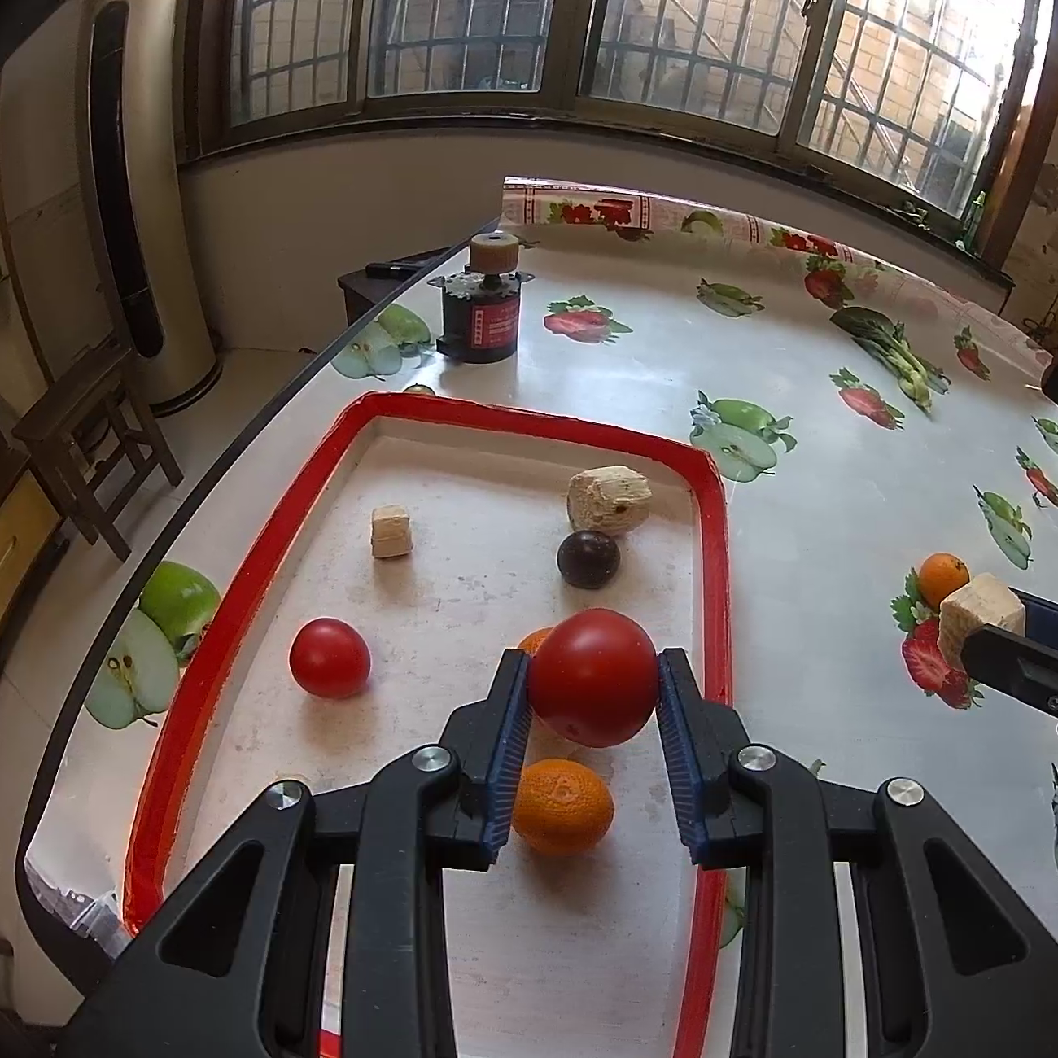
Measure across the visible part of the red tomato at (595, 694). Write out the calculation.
Physical size: about 3.3 cm
Edge pixels: (582, 610), (604, 748)
Size in pixels = sqrt((604 - 582)^2 + (748 - 610)^2) = 140 px
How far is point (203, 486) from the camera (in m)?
0.241
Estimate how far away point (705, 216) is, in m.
0.460
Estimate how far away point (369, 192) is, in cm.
113.5
